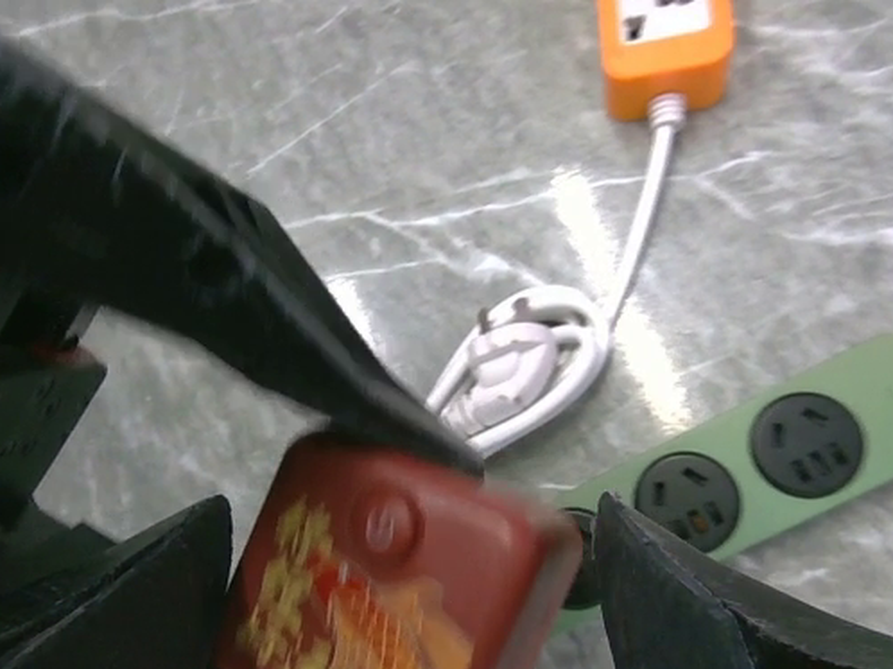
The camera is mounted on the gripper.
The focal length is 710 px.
Which piece, right or left, would the block at (x=388, y=628) land in if the picture were sliced top to bottom at a point between the green power strip at (x=798, y=451) and the block at (x=388, y=628)? Answer: Left
First claim: the green power strip at (x=798, y=451) is nearer the camera than the block at (x=388, y=628). Second claim: the block at (x=388, y=628) is nearer the camera than the green power strip at (x=798, y=451). Which is false, the first claim or the second claim? Answer: The first claim
Moving the center of a region of interest from the green power strip at (x=798, y=451) over to the block at (x=388, y=628), is the horizontal move to the right or left? Answer: Left
Towing the green power strip at (x=798, y=451) and the block at (x=388, y=628) away from the lens together, is the green power strip at (x=798, y=451) the trailing one? Answer: No
